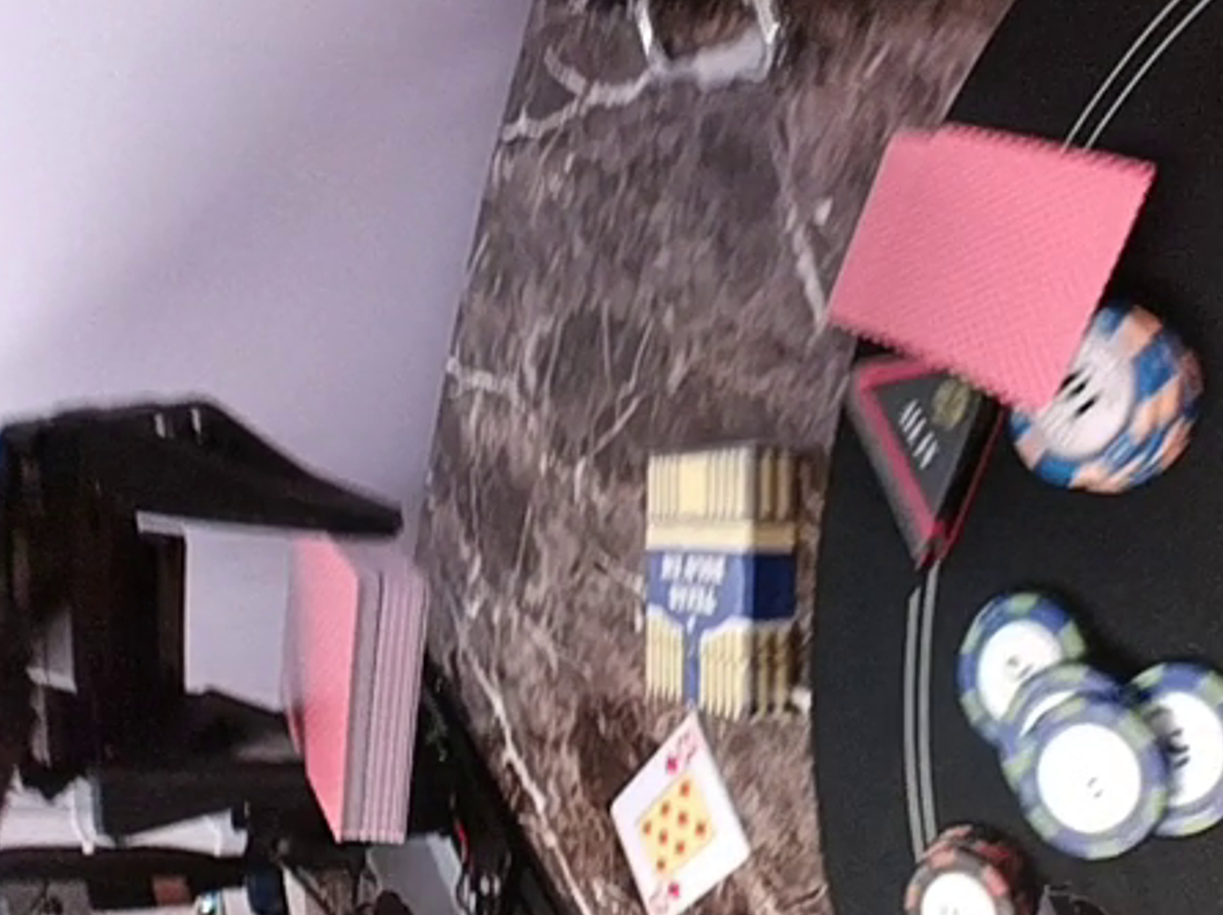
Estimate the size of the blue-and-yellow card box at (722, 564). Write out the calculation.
Actual size ≈ 9.1 cm
Opposite edges: (722, 449), (722, 715)
Size in pixels = 715 - 449 = 266 px
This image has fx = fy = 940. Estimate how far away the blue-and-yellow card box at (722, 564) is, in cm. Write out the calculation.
Depth = focal length · actual size / size in pixels = 940 · 9.1 / 266 = 32.2 cm
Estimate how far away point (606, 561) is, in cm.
42.5
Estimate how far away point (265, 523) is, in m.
0.204
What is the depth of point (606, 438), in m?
0.431
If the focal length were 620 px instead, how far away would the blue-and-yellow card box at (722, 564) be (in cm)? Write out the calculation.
Depth = focal length · actual size / size in pixels = 620 · 9.1 / 266 = 21.2 cm
